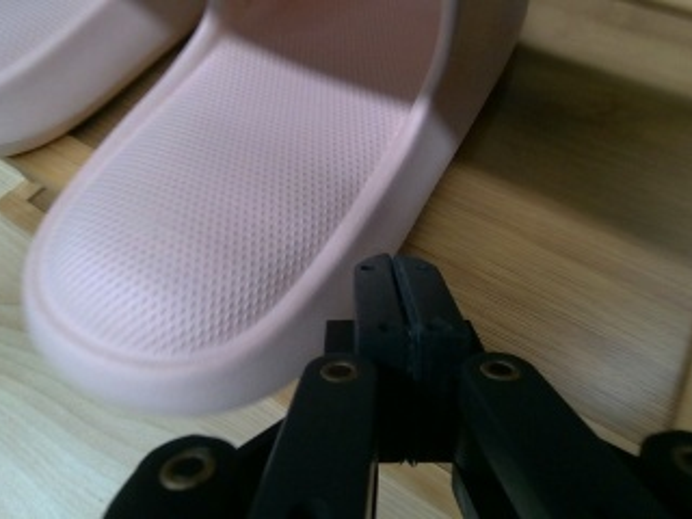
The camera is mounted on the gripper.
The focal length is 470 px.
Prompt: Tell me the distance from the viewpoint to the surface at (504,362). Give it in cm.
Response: 7.3 cm.

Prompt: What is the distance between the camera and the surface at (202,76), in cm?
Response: 17.4 cm.

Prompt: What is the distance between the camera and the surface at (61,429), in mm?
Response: 313 mm.

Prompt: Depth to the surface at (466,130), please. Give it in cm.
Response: 17.0 cm.

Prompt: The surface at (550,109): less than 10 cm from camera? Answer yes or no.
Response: No.

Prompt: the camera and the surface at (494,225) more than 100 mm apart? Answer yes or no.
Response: Yes.

